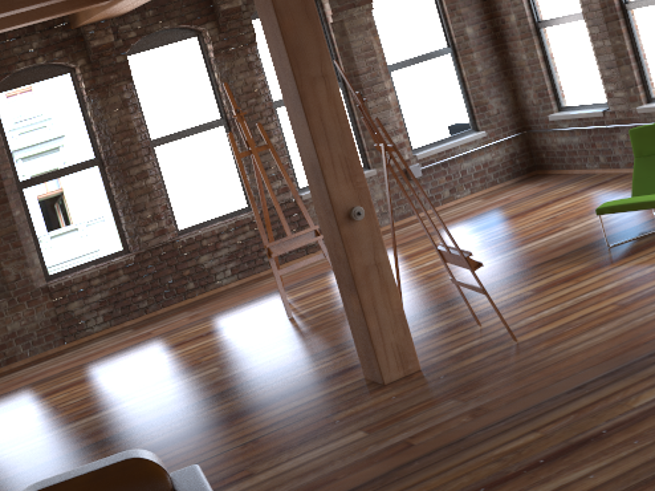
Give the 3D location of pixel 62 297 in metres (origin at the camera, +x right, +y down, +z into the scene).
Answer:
(-2.68, 0.54, 11.84)

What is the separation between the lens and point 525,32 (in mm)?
13466

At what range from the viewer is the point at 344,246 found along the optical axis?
25.5ft

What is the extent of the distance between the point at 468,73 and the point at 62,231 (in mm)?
5087

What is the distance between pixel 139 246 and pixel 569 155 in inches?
195

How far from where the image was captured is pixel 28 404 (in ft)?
33.0

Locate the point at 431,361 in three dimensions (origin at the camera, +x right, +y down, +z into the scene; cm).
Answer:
(69, 77, 818)

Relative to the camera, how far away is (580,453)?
19.9ft

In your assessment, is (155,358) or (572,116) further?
(572,116)

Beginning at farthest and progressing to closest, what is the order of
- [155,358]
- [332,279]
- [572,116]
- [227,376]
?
[572,116]
[332,279]
[155,358]
[227,376]

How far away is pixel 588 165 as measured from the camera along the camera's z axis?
13268 millimetres

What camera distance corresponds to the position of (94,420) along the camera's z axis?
902cm

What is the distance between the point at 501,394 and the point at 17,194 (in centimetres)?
625

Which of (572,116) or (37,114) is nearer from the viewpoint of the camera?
(37,114)

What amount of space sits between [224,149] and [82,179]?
1.60m

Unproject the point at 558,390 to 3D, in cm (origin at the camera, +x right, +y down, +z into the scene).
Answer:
(131, 81, 700)

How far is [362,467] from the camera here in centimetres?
665

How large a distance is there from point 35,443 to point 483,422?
3684 millimetres

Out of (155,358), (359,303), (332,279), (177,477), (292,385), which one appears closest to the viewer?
(177,477)

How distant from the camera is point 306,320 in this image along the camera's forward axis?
33.6ft

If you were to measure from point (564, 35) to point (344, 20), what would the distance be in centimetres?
242

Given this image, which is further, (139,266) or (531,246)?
(139,266)

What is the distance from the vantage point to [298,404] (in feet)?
26.4
